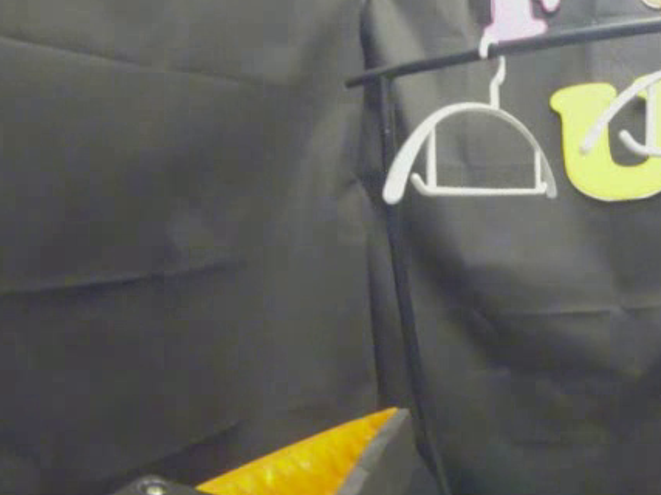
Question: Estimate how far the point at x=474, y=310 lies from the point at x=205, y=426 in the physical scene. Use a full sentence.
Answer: A straight line from the point at x=205, y=426 to the point at x=474, y=310 would be 67.8 cm long.

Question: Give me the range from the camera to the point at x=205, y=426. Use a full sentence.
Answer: In camera coordinates, the point at x=205, y=426 has a depth of 88.9 cm.

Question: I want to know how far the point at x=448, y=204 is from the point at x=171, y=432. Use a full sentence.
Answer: The distance of the point at x=448, y=204 from the point at x=171, y=432 is about 85.3 cm.

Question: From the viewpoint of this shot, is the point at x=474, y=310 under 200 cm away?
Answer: Yep.

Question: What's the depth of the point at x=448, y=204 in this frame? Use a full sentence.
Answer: Looking through the camera, the point at x=448, y=204 is about 115.4 cm away.

